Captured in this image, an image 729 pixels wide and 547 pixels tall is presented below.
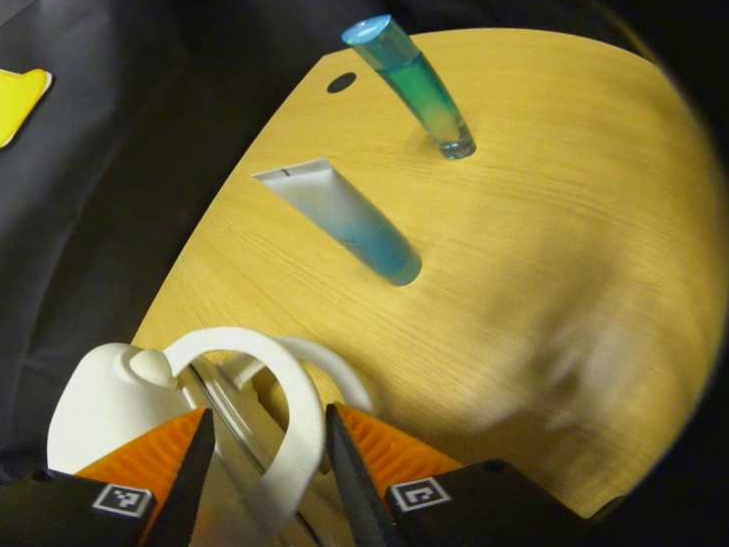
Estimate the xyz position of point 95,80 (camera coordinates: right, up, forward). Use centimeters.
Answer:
(-37.5, 35.6, 26.2)

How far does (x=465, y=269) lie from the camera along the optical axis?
7.69 inches

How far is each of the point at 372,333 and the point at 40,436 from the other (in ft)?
2.608

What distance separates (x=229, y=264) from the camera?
0.335 metres

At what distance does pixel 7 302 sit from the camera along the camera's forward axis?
0.261 metres

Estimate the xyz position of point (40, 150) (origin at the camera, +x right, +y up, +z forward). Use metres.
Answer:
(-0.453, 0.221, 0.244)

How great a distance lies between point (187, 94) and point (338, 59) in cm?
26.9

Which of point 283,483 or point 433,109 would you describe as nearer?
point 283,483

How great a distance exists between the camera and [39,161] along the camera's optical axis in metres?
0.249

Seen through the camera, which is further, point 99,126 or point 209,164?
point 209,164

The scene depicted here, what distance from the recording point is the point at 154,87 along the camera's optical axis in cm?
34.3

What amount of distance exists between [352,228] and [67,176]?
46.9 cm

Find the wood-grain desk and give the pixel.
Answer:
(561, 244)

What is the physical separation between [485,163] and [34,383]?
788 millimetres

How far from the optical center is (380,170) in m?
0.271

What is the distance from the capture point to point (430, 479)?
0.229 ft

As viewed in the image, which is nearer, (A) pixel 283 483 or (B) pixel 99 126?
(A) pixel 283 483

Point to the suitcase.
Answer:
(105, 408)

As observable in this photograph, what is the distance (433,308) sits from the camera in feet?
0.643

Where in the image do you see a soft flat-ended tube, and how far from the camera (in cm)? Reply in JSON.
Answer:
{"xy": [339, 219], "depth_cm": 14.8}

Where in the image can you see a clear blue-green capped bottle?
[413, 85]
